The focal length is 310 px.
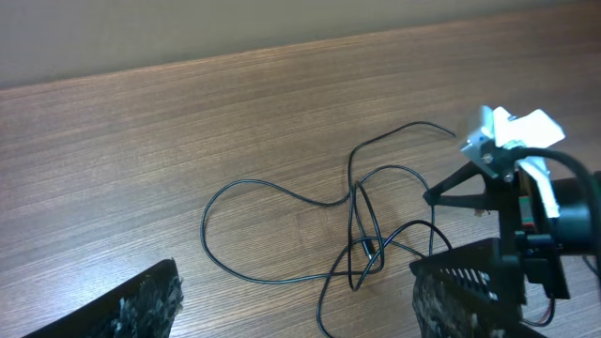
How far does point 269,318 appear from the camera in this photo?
32.8 centimetres

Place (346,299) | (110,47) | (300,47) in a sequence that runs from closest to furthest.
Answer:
1. (346,299)
2. (110,47)
3. (300,47)

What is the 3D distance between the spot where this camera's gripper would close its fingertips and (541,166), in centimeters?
19.7

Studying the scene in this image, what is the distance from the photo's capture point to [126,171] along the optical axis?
1.271 ft

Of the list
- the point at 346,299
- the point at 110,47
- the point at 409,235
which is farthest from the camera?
the point at 110,47

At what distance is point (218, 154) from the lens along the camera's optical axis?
40.8 cm

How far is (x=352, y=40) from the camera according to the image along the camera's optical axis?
1.700ft

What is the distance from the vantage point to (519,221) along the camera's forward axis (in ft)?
0.682

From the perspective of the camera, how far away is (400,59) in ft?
1.665

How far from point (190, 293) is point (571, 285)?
0.454 meters

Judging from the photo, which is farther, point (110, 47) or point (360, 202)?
point (110, 47)

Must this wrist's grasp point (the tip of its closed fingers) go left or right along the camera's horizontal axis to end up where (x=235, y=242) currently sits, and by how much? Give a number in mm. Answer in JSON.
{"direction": "left", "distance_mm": 77}

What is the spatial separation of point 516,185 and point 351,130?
0.237 meters

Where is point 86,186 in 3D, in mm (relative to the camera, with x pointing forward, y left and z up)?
(375, 266, -21)

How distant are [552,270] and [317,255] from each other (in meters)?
0.220

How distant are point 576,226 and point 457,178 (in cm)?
10.7

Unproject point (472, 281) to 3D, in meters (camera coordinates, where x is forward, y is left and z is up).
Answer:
(0.227, -0.129, -0.084)

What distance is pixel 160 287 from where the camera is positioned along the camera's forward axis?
0.268 ft

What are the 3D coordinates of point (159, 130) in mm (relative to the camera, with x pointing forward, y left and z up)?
(416, 195, 55)

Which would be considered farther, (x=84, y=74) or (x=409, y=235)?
(x=84, y=74)

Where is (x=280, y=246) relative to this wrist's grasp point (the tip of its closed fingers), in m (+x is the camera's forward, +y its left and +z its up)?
(0.267, 0.024, -0.057)

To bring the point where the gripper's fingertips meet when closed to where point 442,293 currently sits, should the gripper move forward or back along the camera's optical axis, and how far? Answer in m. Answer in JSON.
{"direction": "back", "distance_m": 0.018}

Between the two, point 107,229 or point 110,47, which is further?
point 110,47

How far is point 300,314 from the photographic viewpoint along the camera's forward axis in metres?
0.332

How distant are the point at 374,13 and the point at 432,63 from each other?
0.425 ft

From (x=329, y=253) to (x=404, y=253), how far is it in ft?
0.303

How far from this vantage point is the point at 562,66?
532 millimetres
